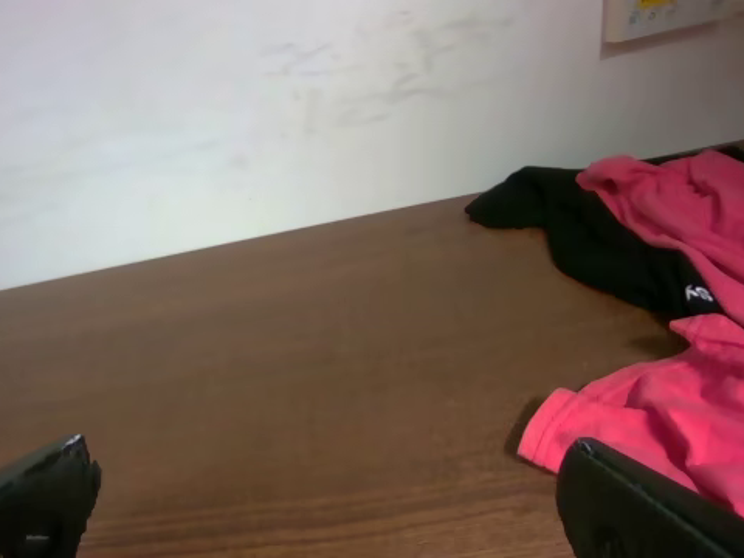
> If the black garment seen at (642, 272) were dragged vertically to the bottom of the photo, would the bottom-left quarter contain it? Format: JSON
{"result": "no"}
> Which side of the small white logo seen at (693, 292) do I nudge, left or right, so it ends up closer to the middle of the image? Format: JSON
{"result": "right"}
